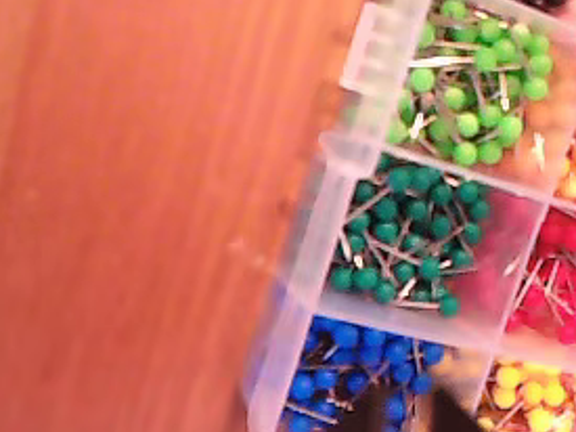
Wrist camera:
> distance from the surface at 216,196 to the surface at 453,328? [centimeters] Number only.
4.2
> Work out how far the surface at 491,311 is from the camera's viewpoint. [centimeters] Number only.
15.0
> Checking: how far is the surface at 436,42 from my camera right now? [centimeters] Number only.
14.0
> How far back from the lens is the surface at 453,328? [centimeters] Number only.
14.7
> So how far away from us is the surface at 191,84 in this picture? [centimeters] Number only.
14.2
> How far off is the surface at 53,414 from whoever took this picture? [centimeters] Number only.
14.7
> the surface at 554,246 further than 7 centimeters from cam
yes
